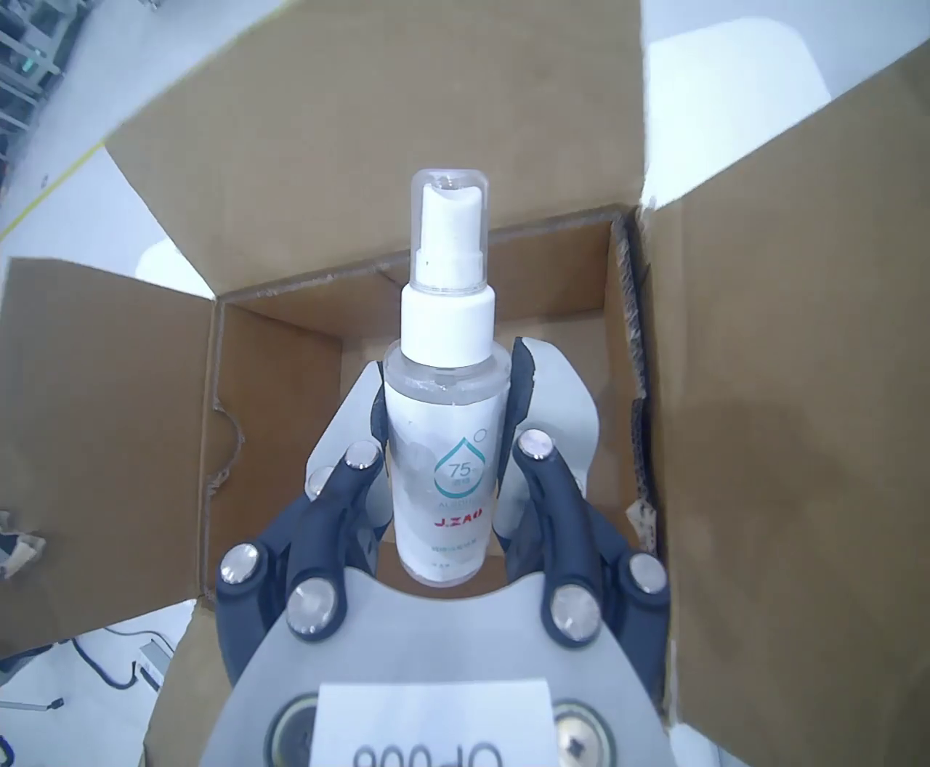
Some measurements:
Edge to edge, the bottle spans 3.8 cm.
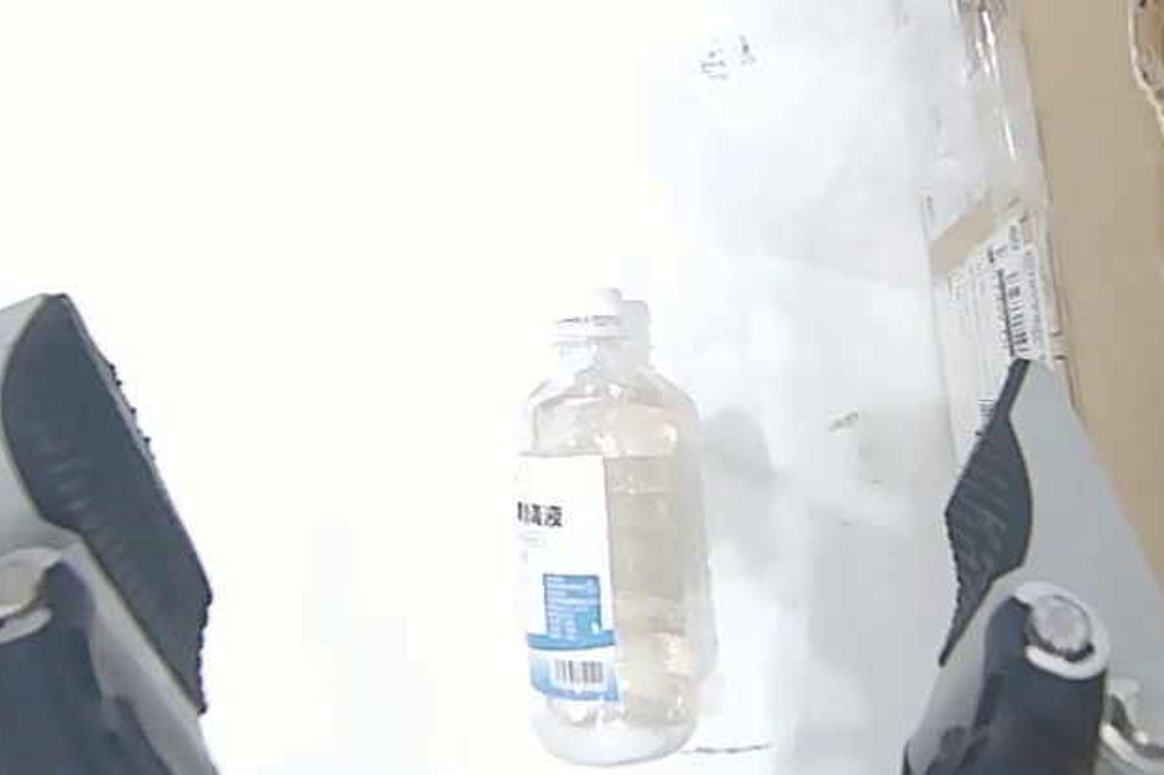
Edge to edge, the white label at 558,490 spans 2.6 cm.
